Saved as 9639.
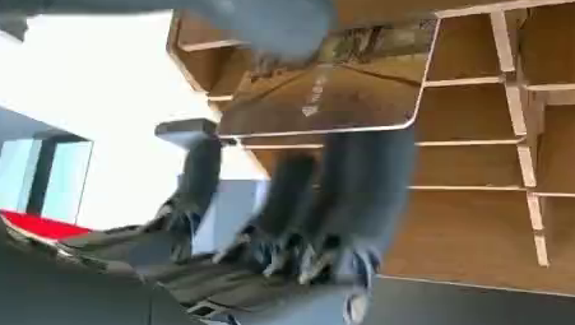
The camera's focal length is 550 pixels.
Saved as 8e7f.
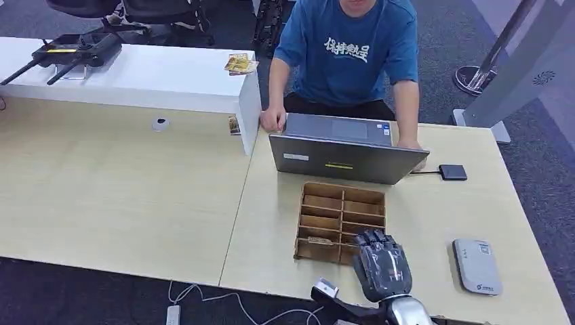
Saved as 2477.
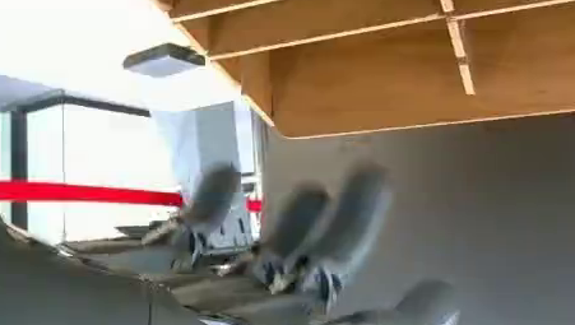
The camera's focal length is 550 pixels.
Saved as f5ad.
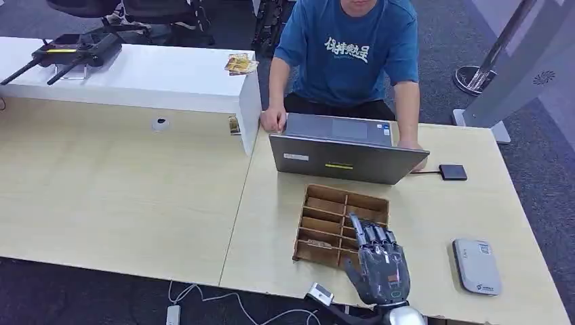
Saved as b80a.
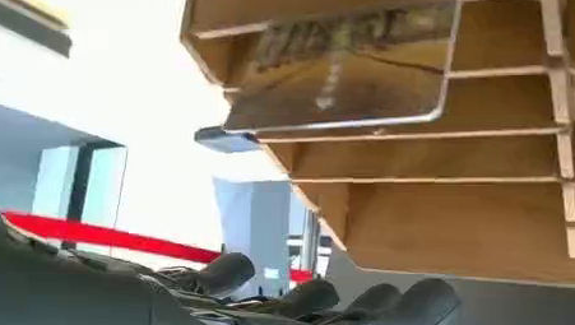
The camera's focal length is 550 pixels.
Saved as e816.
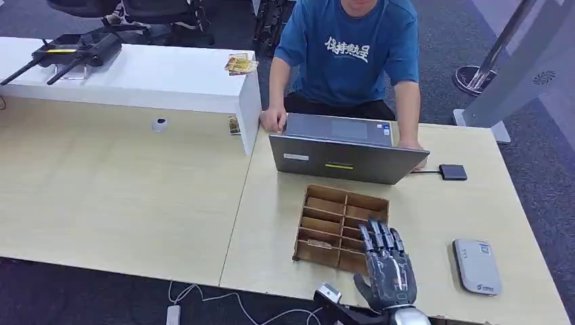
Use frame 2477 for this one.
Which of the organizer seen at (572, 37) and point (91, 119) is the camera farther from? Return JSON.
{"value": "point (91, 119)"}
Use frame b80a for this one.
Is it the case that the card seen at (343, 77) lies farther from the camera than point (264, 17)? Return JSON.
{"value": false}
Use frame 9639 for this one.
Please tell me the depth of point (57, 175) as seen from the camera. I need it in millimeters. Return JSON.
{"value_mm": 3601}
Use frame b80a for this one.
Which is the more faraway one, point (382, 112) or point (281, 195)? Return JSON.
{"value": "point (281, 195)"}
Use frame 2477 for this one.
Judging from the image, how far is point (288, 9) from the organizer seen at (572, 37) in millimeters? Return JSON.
{"value_mm": 113}
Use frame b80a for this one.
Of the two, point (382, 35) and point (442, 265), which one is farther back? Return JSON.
{"value": "point (442, 265)"}
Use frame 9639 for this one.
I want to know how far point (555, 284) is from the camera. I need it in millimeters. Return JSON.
{"value_mm": 197}
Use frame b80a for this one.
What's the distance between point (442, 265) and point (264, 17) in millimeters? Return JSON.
{"value_mm": 126}
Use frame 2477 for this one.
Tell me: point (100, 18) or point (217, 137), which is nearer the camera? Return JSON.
{"value": "point (100, 18)"}
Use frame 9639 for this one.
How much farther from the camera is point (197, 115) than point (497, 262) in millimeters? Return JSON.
{"value_mm": 303}
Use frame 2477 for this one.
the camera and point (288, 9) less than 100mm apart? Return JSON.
{"value": false}
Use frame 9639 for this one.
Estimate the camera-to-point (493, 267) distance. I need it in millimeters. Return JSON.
{"value_mm": 212}
